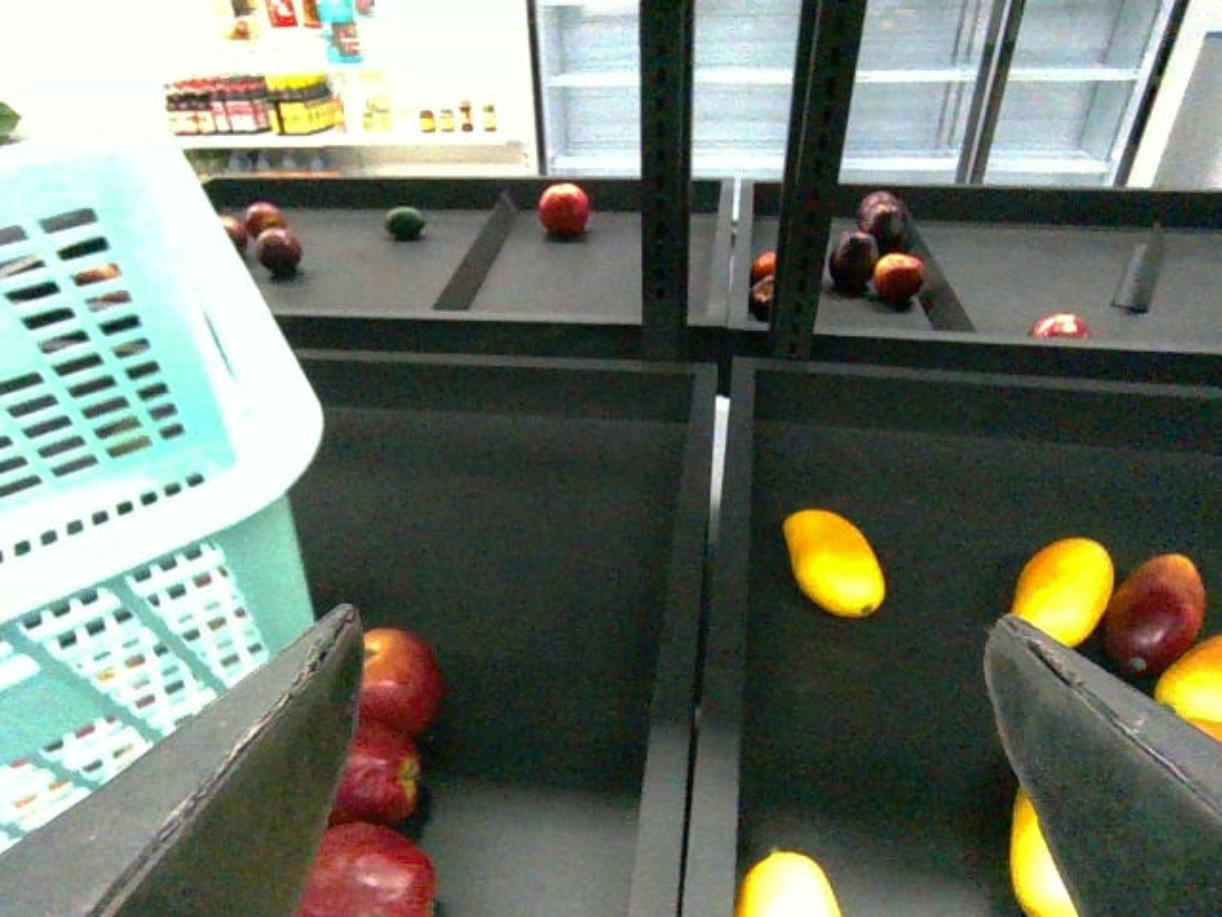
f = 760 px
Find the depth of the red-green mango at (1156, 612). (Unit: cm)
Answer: The red-green mango at (1156, 612) sits about 56.2 centimetres away.
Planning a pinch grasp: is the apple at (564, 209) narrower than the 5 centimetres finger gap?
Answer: no
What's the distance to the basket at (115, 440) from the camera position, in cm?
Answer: That's 42.1 centimetres.
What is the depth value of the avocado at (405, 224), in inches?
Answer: Roughly 55.9 inches.
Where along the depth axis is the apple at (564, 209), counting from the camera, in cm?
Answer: Approximately 137.7 centimetres.
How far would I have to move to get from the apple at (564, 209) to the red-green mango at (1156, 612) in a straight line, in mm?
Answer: 1113 millimetres
